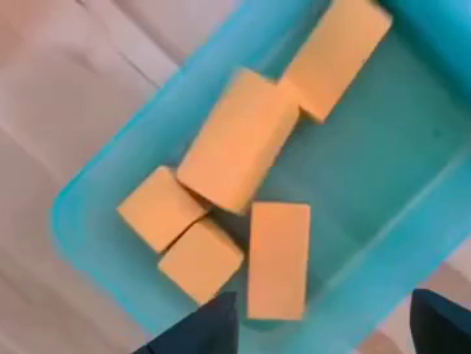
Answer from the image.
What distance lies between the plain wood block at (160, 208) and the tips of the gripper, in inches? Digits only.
4.7

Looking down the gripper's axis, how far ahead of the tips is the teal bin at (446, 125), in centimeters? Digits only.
13.5

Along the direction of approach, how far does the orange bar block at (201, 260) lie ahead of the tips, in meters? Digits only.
0.091

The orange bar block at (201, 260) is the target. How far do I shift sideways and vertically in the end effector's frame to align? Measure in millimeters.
left 53 / down 28

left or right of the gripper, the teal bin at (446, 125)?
right

